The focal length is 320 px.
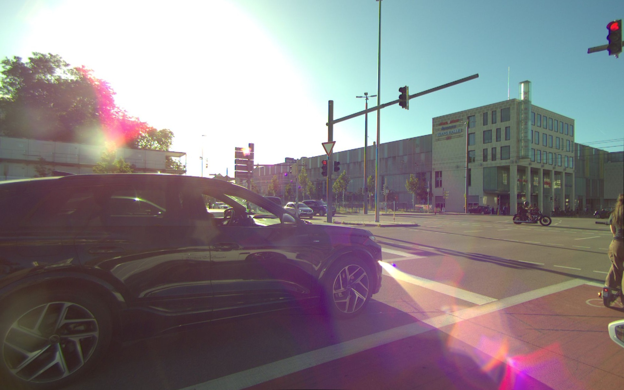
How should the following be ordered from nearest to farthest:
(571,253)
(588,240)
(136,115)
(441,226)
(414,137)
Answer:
1. (571,253)
2. (588,240)
3. (441,226)
4. (136,115)
5. (414,137)

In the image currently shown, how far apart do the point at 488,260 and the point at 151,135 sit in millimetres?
69239

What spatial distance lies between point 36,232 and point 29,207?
0.29 metres

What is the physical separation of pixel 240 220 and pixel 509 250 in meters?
8.21

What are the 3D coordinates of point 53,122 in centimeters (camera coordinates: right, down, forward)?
(-3636, -1006, 4455)

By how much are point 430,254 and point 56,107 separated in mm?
55191

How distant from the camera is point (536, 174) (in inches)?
2582

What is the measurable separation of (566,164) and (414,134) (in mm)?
33980

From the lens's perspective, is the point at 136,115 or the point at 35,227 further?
the point at 136,115

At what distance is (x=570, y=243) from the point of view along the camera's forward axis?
35.9 feet

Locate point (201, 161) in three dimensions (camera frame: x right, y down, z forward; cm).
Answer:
(-1528, -464, 4310)

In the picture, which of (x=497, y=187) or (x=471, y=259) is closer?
(x=471, y=259)

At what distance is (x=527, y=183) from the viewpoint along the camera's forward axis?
63049mm

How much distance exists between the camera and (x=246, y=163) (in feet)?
108

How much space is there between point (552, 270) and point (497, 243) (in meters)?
4.03

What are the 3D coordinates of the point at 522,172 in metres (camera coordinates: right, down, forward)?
(44.49, -5.10, 68.54)

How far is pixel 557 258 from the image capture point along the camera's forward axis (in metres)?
8.12

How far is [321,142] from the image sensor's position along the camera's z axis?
16.5m

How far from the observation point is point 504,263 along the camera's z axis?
736cm

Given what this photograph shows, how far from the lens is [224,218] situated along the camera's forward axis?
187 inches

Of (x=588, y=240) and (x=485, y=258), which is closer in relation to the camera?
(x=485, y=258)

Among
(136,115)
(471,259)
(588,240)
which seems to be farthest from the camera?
(136,115)

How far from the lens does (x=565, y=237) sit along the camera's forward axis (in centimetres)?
1300
